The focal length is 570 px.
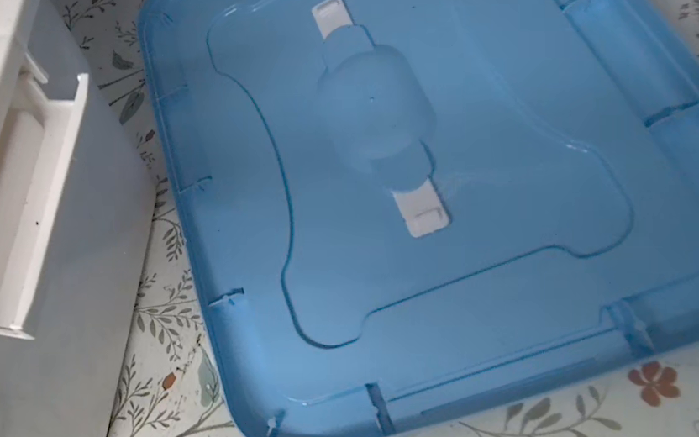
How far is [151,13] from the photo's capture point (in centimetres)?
40.4

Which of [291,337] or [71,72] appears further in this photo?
[291,337]

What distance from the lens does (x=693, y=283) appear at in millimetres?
288

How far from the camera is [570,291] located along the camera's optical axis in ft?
0.953

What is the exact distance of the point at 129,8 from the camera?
17.01 inches

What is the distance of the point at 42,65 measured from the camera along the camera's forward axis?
0.202 meters

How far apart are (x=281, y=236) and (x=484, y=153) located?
0.354 ft

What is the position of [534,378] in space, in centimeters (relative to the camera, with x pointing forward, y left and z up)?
(27.6, -7.4, -6.6)

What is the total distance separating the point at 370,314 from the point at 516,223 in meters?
0.078

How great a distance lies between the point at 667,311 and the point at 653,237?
3.1 cm

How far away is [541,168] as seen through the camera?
1.045ft

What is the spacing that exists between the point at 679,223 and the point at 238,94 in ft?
0.754

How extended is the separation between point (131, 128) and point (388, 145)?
0.177m

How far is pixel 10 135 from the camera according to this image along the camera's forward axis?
0.180m

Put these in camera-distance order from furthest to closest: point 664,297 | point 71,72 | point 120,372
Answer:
point 120,372 → point 664,297 → point 71,72

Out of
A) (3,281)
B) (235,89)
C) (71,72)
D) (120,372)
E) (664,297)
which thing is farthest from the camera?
(235,89)

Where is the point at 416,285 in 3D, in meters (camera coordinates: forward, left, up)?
(0.301, -0.029, -0.031)

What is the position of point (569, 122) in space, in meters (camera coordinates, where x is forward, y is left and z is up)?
(0.327, -0.098, 0.041)

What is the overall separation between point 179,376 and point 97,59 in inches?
9.93

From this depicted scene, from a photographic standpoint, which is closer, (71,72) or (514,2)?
(71,72)

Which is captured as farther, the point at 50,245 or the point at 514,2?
the point at 514,2

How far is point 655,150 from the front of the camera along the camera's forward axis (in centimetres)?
31.5

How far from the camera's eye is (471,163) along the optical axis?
1.066ft
